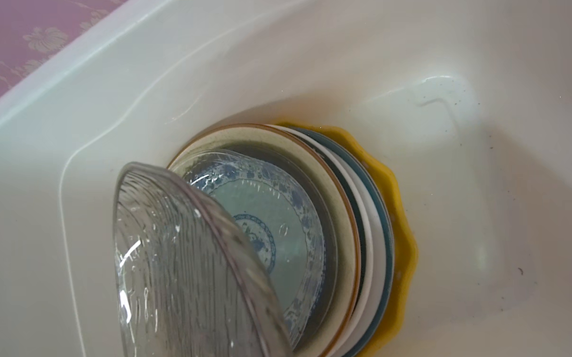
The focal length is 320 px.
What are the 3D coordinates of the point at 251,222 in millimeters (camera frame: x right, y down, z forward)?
(-27, 33, 247)

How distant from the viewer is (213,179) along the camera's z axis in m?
0.257

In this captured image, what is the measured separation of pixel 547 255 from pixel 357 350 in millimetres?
152

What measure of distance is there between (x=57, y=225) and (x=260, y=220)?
0.137 m

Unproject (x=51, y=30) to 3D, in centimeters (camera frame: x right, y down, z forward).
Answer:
(-28.0, -16.5, 39.3)

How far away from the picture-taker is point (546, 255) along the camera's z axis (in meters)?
0.228

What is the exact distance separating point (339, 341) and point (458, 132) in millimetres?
176

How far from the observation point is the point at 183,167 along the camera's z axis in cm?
25.5

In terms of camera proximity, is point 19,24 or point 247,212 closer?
point 247,212

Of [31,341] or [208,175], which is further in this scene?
[208,175]

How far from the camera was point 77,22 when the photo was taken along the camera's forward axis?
0.394m

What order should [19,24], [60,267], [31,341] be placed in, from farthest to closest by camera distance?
[19,24] > [60,267] > [31,341]

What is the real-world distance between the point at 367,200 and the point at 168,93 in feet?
0.464

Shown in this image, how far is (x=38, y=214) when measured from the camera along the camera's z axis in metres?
0.203

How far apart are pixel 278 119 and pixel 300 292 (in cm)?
12.9

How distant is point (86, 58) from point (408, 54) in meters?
0.202

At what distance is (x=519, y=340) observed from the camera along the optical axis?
0.229 m

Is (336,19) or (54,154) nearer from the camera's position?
(336,19)

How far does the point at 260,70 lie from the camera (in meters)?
0.201

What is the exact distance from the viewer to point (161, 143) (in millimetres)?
241

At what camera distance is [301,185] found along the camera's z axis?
223 mm

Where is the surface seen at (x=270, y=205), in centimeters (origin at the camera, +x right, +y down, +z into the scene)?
(-1.2, 2.0, 24.0)

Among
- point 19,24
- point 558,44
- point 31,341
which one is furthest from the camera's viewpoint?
point 19,24
